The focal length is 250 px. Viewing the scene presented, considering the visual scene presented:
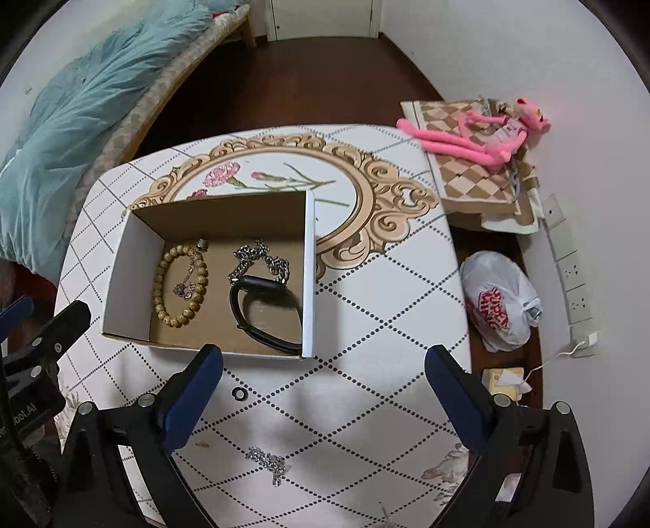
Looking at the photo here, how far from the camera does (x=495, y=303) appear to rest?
48.5 centimetres

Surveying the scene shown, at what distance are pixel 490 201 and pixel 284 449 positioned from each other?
0.664m

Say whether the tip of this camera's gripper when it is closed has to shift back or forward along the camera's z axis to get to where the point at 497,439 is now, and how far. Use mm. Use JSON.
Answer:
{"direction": "back", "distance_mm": 83}

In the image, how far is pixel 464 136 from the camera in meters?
0.588

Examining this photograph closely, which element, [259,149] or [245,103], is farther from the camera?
[245,103]

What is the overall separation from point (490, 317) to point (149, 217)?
0.653 meters

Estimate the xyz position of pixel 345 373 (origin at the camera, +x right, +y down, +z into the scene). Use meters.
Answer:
(0.019, 0.083, 0.202)

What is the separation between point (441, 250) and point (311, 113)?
102.0 cm

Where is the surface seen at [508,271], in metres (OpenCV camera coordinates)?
(0.502, -0.013, 0.546)

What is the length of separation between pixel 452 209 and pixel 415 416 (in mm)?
510

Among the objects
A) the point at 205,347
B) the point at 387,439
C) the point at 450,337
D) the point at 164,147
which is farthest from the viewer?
the point at 164,147

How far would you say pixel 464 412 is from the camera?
6.7 centimetres

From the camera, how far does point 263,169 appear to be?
0.902 ft

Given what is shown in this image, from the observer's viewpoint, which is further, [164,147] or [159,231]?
[164,147]

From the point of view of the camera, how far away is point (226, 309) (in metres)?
0.220

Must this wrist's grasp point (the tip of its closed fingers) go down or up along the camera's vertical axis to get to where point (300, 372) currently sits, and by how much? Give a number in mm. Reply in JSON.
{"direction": "down", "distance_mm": 46}

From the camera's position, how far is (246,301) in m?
0.221

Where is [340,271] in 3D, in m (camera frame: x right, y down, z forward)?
(0.015, -0.005, 0.232)

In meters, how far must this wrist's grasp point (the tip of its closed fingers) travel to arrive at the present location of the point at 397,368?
0.106

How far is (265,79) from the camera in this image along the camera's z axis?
109.0 cm

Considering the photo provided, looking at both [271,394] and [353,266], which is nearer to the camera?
[271,394]

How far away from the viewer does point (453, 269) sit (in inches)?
9.06

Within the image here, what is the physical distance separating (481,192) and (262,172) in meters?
0.551

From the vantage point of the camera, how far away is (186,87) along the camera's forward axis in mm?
1138

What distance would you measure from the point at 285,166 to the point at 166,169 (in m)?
0.185

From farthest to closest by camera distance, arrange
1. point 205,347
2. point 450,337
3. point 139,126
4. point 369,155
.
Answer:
point 139,126
point 369,155
point 450,337
point 205,347

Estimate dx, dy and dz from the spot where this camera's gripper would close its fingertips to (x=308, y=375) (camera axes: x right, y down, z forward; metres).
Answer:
(-0.014, 0.048, 0.073)
